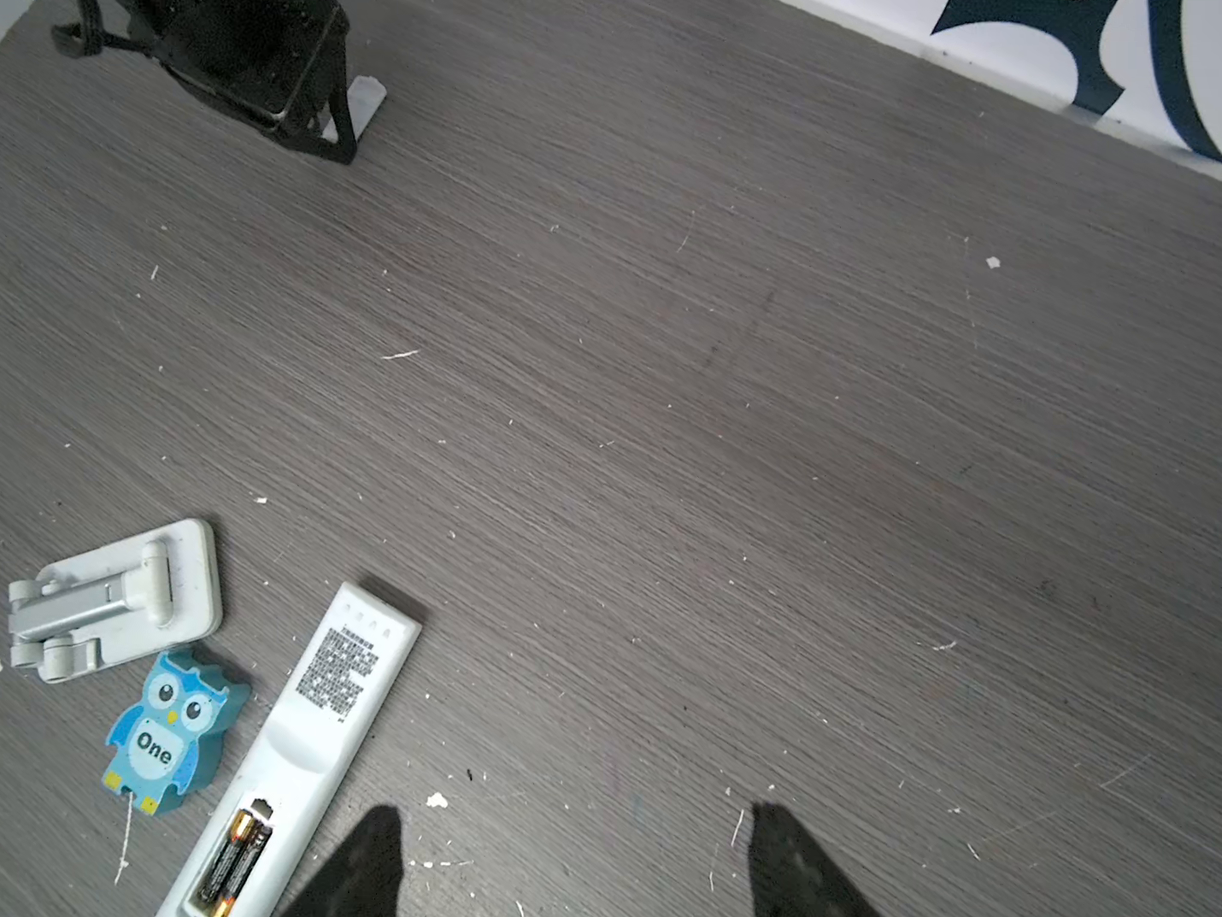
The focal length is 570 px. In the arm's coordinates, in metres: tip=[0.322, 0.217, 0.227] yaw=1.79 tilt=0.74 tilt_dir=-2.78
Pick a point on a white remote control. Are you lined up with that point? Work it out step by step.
White remote control: pixel (226, 890)
Where the gripper would land if lowered straight down: (624, 725)
Error right in the image ≈ -0.196 m
Error up in the image ≈ -0.072 m
Image right, in the arm's axes = (cos(yaw), sin(yaw)) = (cos(1.79), sin(1.79)) = (-0.217, 0.976)
Image up, in the arm's axes = (-sin(yaw), cos(yaw)) = (-0.976, -0.217)
Move = error right × image right + error up × image up = -0.196 × (-0.217, 0.976) + (-0.072) × (-0.976, -0.217) = (0.113, -0.176) m
New position = tip + move = (0.322, 0.217) + (0.113, -0.176) = (0.435, 0.041) m
Distance to move = √(0.113² + (-0.176)²) = 0.209 m
Lined up (within 0.02 m)? 0.209 ≥ 0.02, so no
